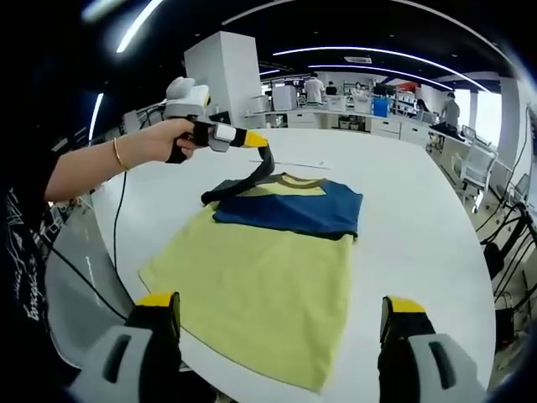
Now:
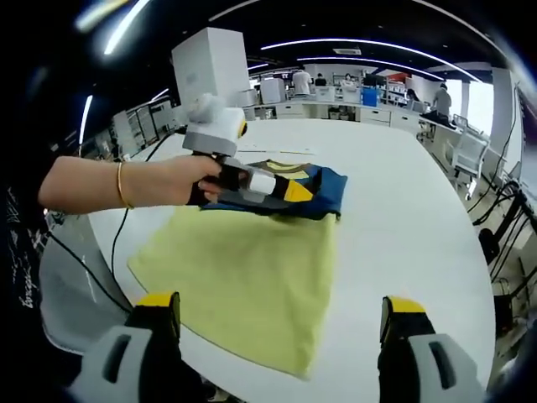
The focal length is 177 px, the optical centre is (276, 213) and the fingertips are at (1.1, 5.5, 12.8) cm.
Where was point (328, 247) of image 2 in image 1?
[345, 268]
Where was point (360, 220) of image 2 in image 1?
[374, 239]
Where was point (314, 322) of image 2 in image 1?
[331, 343]
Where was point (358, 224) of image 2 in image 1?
[372, 244]
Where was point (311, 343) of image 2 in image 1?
[328, 362]
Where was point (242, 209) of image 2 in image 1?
[258, 224]
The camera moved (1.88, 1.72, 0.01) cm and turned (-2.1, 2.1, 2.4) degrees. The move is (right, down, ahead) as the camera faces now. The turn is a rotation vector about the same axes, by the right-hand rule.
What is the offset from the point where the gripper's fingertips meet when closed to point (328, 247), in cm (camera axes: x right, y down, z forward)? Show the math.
Same point in image 1: (345, 268)
Lens distortion: too large to triangulate
Estimated depth ~ 23.7 cm
Right of the camera ~ 7.2 cm
Down from the camera ~ 4.8 cm
Offset = (right, down, depth) - fingertips = (7.2, 4.8, 23.7) - (1.1, 5.5, 12.8) = (6.1, -0.7, 10.9) cm
Between the fingers? no
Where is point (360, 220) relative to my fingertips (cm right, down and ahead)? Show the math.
Same point in image 1: (374, 239)
Lens distortion: too large to triangulate
Estimated depth ~ 27.4 cm
Right of the camera ~ 14.0 cm
Down from the camera ~ 1.2 cm
Offset = (right, down, depth) - fingertips = (14.0, 1.2, 27.4) - (1.1, 5.5, 12.8) = (12.9, -4.3, 14.6) cm
Between the fingers? no
